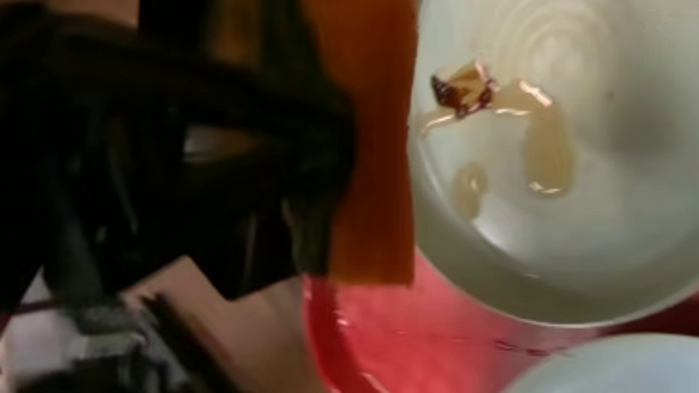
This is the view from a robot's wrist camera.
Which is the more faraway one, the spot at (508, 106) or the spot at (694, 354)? the spot at (508, 106)
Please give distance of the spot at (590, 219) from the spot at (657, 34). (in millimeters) 67 mm
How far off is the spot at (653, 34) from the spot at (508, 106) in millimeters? 62 mm
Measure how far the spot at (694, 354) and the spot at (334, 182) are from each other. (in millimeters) 119 mm
